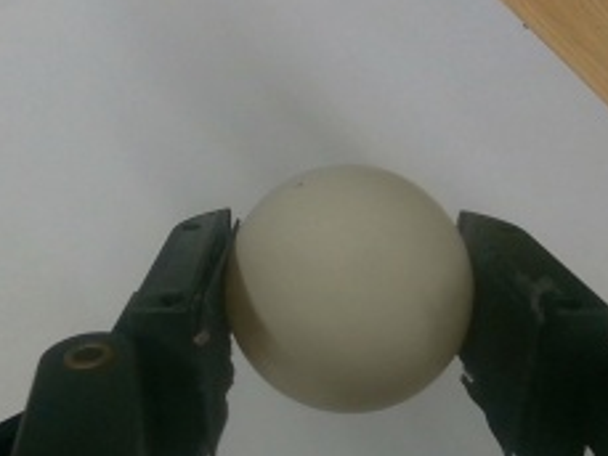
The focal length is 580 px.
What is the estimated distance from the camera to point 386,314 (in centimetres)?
8.3

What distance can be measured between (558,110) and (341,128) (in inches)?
4.65

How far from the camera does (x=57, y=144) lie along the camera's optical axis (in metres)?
0.254

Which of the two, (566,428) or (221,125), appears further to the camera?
(221,125)

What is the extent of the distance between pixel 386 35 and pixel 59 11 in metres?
0.163

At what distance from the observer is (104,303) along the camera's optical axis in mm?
237

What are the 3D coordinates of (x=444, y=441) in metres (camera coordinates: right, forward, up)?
(0.059, 0.243, -0.089)

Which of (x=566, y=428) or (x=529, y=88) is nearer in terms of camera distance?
(x=566, y=428)

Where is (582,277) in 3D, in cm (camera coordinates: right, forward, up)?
(13.2, 27.7, -2.3)

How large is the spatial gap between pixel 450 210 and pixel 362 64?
8.6cm

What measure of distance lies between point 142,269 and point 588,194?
8.59 inches

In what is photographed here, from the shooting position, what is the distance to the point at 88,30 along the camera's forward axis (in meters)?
0.273

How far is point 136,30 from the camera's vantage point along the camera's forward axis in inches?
10.93

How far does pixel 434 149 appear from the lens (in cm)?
28.4

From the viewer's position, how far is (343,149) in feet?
0.906

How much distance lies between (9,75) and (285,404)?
193mm

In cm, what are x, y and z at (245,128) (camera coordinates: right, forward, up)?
(-2.7, 27.1, 4.7)

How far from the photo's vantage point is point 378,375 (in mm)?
83

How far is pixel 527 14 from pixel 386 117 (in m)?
0.128

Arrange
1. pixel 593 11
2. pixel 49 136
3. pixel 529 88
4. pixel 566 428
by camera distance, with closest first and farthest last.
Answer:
1. pixel 566 428
2. pixel 49 136
3. pixel 529 88
4. pixel 593 11

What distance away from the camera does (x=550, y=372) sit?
2.89 inches

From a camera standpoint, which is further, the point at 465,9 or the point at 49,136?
the point at 465,9

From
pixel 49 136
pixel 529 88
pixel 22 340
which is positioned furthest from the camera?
pixel 529 88
